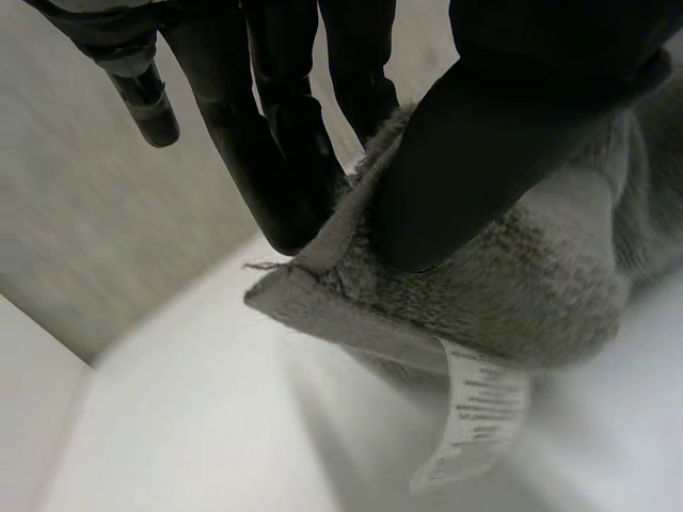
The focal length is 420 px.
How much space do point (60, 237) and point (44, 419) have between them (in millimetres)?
263

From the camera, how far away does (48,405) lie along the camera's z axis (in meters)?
0.529

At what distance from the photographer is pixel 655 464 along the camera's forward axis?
0.180 m

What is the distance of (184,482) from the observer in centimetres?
32.4

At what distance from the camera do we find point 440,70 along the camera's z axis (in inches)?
29.81

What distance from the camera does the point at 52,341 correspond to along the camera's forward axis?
631 millimetres

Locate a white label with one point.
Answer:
[476,410]

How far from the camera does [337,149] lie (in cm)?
73.3

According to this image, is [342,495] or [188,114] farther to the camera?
[188,114]

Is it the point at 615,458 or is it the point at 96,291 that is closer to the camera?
the point at 615,458

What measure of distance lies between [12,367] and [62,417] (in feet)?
0.289

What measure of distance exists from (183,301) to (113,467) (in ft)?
0.978

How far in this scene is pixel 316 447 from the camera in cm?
28.1

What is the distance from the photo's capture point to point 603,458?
19.0cm

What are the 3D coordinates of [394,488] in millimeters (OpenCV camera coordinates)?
(28, 125, 227)

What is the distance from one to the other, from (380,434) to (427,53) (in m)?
0.685

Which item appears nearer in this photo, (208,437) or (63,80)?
(208,437)

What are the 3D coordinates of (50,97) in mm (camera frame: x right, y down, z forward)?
(-401, -223, 570)
